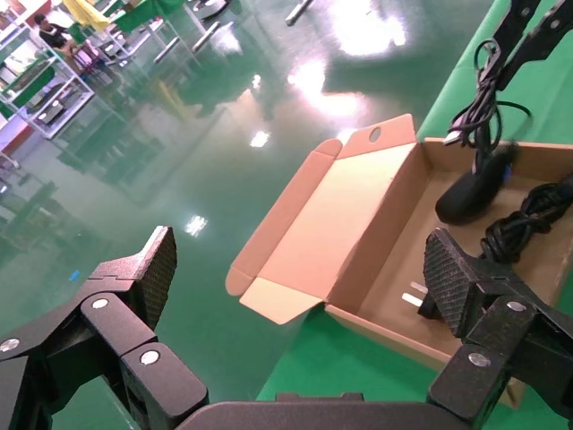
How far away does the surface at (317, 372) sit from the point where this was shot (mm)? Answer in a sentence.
The distance between the lens and the surface at (317, 372) is 429 millimeters.
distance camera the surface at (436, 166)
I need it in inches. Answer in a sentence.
Looking through the camera, the surface at (436, 166) is about 20.1 inches away.
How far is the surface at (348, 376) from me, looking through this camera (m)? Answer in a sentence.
The distance from the camera to the surface at (348, 376) is 0.407 meters.
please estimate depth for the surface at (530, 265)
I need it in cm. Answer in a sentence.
In this image, the depth of the surface at (530, 265) is roughly 37.9 centimeters.
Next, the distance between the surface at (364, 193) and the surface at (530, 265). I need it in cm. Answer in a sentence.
Taking depth into account, the surface at (364, 193) and the surface at (530, 265) are 20.2 centimeters apart.
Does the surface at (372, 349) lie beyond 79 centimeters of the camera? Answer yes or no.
no
